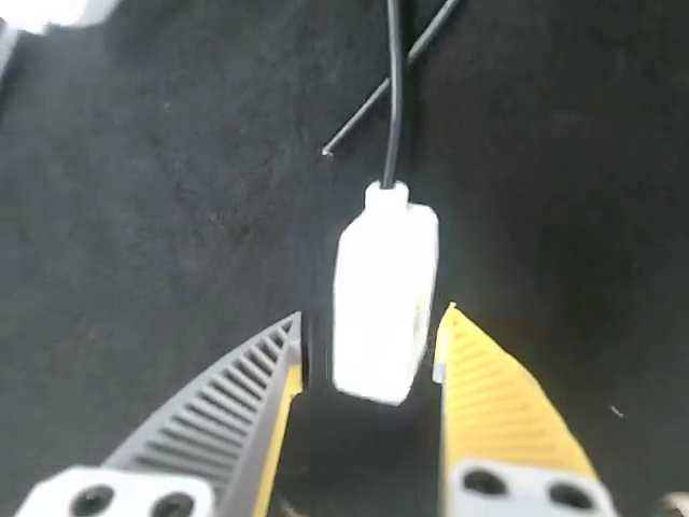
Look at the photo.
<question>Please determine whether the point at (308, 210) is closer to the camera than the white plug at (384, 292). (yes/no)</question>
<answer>no</answer>
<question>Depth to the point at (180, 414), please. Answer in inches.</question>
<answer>approximately 3.6 in</answer>
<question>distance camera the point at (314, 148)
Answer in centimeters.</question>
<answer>approximately 13.5 cm</answer>
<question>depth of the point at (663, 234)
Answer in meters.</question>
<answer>approximately 0.146 m</answer>
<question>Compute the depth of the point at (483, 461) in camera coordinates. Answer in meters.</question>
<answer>approximately 0.077 m</answer>
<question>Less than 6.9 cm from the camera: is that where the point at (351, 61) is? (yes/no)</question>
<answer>no</answer>
